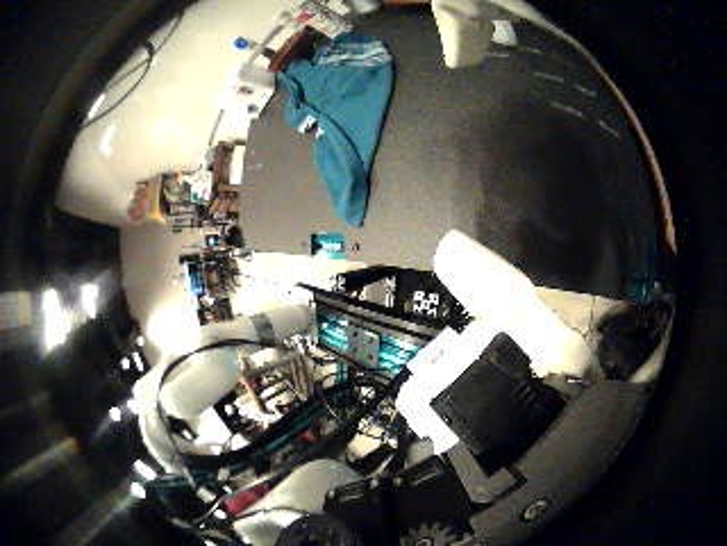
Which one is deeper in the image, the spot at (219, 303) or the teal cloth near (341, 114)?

The spot at (219, 303), I'd say.

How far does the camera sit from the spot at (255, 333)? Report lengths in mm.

Around 348 mm.

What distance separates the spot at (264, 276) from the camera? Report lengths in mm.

Somewhere near 2385 mm.

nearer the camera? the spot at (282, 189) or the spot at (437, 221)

That would be the spot at (437, 221).

